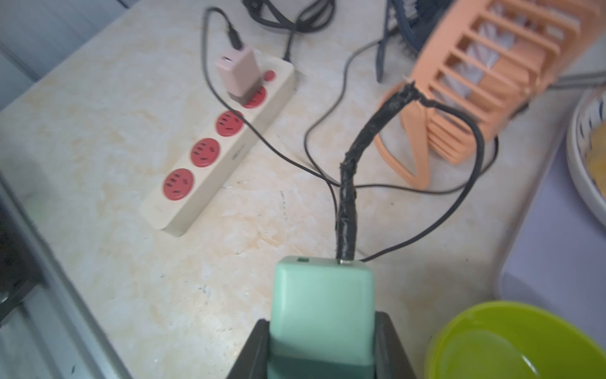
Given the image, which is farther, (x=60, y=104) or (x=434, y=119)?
(x=60, y=104)

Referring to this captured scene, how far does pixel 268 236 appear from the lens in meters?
0.230

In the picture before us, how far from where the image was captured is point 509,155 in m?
0.220

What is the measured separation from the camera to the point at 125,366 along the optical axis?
0.208 meters

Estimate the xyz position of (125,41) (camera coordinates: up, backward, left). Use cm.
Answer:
(27.6, -39.0, 32.2)

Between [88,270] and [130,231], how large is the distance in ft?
0.198

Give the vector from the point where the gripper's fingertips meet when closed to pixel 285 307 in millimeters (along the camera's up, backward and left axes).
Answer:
(13, 12, 6)

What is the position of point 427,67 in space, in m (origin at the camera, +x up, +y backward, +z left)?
(0.086, -0.145, -0.087)

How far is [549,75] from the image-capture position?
0.418 ft

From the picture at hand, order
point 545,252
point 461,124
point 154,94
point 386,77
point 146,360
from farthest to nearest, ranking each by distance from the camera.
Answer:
point 154,94 > point 386,77 > point 146,360 > point 545,252 > point 461,124

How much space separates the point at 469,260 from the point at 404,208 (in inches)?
2.72

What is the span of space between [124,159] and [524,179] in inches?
18.83

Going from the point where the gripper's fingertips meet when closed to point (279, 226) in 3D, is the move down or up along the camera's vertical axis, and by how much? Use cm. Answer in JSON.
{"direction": "up", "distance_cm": 2.6}

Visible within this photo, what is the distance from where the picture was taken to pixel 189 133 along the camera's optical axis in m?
0.295

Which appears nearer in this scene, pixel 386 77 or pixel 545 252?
pixel 545 252

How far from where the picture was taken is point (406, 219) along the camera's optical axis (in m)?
0.214

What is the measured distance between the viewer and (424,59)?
0.144 m

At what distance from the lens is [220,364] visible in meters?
0.196

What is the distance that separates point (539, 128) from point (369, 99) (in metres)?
0.178

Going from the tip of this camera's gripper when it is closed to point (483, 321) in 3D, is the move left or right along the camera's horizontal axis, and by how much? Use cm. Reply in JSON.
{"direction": "right", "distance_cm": 13.3}

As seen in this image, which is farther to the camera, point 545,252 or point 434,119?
point 545,252

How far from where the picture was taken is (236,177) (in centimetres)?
26.1

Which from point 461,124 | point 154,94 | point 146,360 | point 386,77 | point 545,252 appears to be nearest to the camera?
point 461,124

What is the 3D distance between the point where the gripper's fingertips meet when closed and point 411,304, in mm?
141

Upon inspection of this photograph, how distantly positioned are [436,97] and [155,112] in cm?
36.1

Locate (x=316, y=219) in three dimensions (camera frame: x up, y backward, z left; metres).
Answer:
(-0.017, -0.228, -0.017)

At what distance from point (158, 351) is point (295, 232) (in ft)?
0.568
